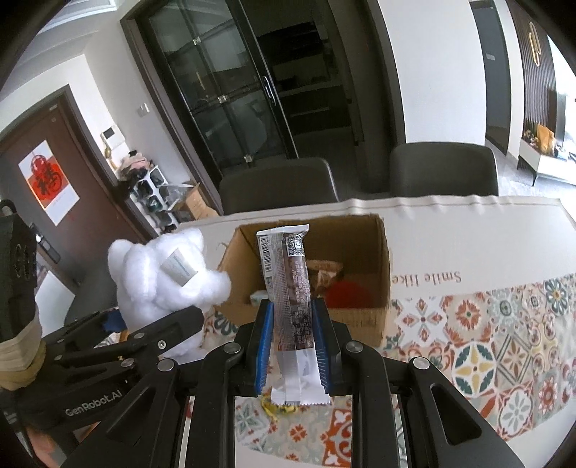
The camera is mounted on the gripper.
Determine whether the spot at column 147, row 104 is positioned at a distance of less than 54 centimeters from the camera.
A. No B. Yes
A
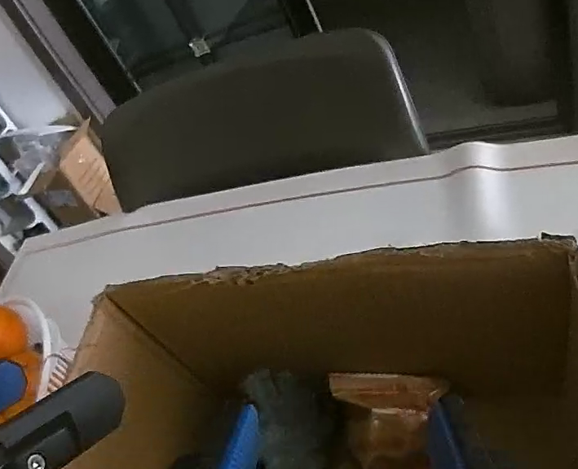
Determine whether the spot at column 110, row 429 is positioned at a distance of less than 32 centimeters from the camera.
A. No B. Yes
B
